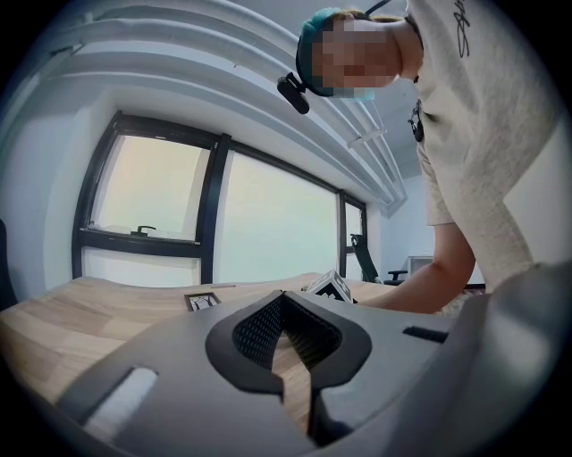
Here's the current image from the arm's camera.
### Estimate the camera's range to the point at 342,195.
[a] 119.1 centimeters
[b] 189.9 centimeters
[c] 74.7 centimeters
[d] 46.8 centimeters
[b] 189.9 centimeters

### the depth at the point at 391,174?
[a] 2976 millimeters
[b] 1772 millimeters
[b] 1772 millimeters

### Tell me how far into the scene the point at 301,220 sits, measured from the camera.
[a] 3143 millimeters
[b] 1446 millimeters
[b] 1446 millimeters

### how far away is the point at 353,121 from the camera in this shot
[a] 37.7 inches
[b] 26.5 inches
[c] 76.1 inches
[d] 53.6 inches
[a] 37.7 inches

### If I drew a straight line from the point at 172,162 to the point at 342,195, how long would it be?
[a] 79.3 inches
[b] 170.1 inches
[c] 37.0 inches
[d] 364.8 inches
[a] 79.3 inches

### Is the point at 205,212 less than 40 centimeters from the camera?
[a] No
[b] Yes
[a] No

